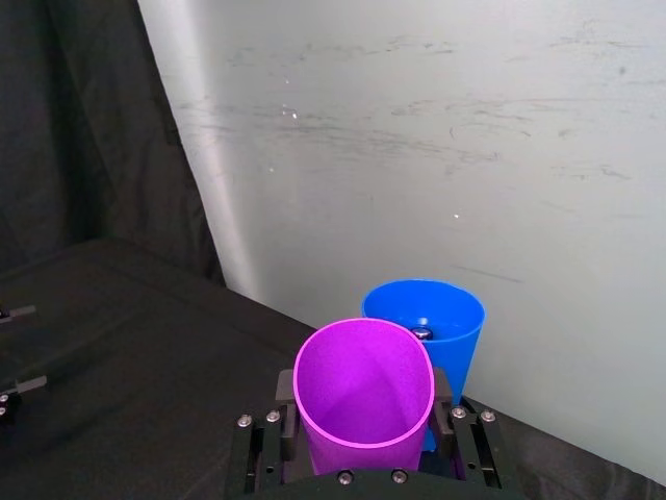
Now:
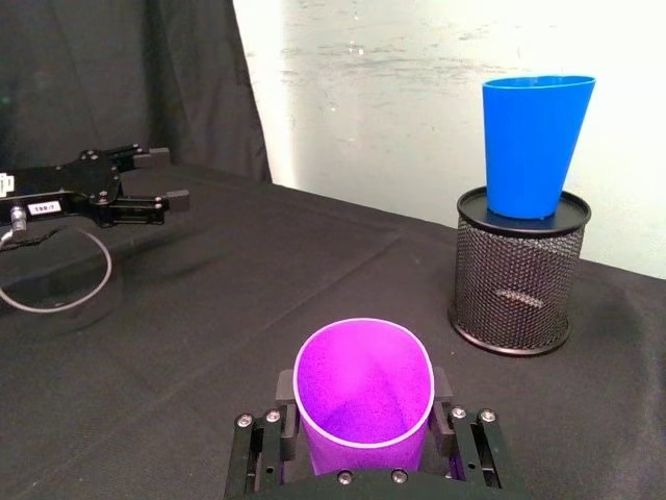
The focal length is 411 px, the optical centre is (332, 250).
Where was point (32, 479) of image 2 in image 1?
out of view
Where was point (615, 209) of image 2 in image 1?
[556, 296]
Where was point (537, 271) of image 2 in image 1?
out of view
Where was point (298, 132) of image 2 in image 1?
[238, 189]
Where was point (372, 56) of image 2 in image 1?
[305, 121]
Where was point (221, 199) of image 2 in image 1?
[135, 301]
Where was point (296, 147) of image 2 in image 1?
[237, 203]
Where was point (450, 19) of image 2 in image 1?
[381, 92]
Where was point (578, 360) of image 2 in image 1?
out of view
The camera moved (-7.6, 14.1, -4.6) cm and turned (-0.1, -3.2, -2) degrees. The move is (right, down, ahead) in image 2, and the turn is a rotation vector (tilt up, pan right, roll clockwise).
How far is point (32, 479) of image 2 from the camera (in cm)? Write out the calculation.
Match in image 1: out of view, so can't triangulate
Depth ≈ 23.0 cm
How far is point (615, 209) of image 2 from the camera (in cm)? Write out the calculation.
Match in image 1: (556, 296)
Lens distortion: small
Corrected for the turn = (556, 296) rotated by (0.1, 3.2, 2) degrees = (585, 305)
Shift in y = 305 - 209 = 96 px
Pixels from centre = 305 - 250 = 55 px
Depth = (focal length · move down - pixels from centre · move ahead) / shift = (411 · 14.1 - 55 · (-4.6)) / 96 = (5795.1 - (-253)) / 96 = 6048.1 / 96 = 63.0 cm
